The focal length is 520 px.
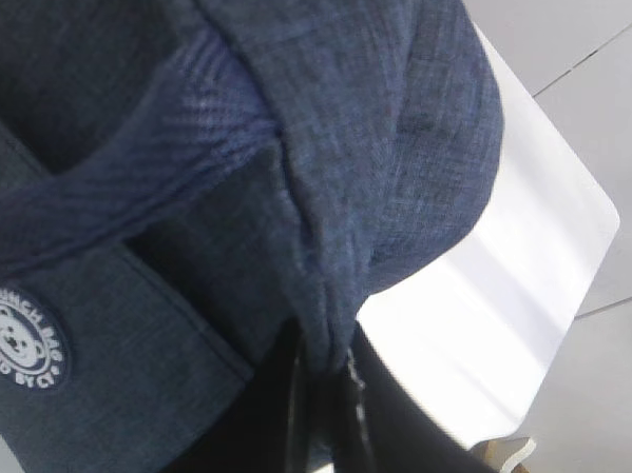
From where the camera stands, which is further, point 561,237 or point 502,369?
point 561,237

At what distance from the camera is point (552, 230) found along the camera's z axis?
1.639 ft

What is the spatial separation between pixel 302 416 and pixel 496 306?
335mm

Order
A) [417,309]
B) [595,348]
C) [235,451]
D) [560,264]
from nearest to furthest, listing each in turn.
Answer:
[235,451]
[417,309]
[560,264]
[595,348]

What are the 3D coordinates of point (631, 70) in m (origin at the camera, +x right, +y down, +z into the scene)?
(0.335, -0.177, 0.554)

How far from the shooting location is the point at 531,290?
0.431 meters

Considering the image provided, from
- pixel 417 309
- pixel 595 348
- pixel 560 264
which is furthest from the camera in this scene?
pixel 595 348

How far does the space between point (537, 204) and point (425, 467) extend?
0.486m

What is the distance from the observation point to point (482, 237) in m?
0.419

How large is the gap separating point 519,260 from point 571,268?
0.279 feet

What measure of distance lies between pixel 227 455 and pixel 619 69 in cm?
62.6

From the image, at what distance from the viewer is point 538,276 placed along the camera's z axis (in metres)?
0.447

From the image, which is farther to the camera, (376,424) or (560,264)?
(560,264)

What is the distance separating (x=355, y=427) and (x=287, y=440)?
10 mm

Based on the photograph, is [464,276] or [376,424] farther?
[464,276]

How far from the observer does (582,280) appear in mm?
493

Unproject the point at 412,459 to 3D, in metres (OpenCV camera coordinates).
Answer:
(0.012, 0.028, 0.066)

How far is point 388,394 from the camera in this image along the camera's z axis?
83 mm

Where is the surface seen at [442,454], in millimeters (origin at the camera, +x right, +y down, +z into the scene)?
(16, 27, 66)

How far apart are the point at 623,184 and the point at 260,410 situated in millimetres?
679

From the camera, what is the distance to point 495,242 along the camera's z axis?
427 mm

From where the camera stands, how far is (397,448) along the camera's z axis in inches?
2.73

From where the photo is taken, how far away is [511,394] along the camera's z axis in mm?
362
